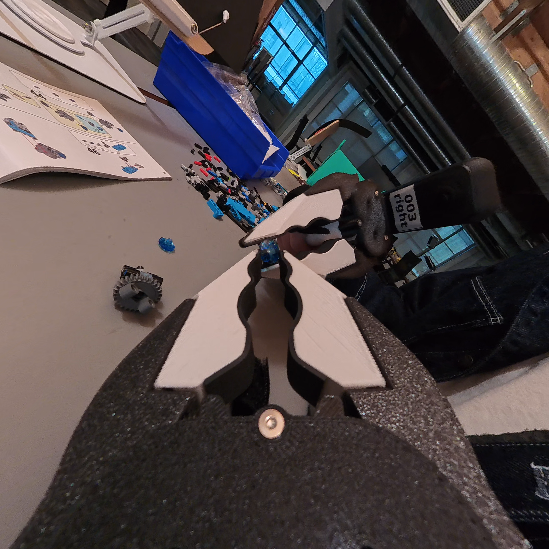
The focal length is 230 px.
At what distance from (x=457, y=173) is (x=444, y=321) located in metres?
0.252

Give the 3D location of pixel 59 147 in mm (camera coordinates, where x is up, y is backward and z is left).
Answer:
(103, -187, 175)

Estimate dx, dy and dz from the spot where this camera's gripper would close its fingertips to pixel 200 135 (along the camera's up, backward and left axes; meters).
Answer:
(0.286, -0.347, 0.161)

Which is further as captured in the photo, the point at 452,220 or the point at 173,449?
the point at 452,220

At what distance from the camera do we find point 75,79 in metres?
0.286

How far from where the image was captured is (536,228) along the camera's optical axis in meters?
4.048

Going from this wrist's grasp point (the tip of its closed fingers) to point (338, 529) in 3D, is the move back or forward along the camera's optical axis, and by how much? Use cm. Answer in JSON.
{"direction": "back", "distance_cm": 11.5}

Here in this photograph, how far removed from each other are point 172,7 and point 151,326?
0.392 m

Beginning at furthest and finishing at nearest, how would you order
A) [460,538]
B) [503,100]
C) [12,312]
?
[503,100] > [12,312] > [460,538]

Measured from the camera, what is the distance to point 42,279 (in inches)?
5.37

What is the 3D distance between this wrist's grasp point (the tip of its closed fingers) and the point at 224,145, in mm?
441

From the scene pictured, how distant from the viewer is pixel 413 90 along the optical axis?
4375 millimetres

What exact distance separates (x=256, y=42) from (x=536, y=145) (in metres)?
3.748

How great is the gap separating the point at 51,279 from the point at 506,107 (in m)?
4.135

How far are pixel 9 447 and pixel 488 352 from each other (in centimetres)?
42.0

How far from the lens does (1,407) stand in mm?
98

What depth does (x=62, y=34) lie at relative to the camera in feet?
1.002

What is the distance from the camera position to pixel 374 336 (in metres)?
0.078

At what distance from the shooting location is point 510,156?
3.740 meters

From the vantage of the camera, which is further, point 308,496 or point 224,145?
point 224,145

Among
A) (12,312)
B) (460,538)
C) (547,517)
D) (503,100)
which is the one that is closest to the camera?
(460,538)

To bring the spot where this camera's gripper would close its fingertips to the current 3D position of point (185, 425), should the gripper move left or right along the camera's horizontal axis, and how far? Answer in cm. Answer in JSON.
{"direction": "left", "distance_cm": 2.0}

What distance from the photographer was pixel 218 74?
0.519 metres

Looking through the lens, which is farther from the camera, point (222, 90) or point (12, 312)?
point (222, 90)

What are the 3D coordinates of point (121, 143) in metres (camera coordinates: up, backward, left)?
(0.155, -0.272, 0.181)

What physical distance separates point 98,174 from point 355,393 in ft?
0.864

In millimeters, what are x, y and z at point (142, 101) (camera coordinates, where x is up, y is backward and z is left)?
(288, -384, 219)
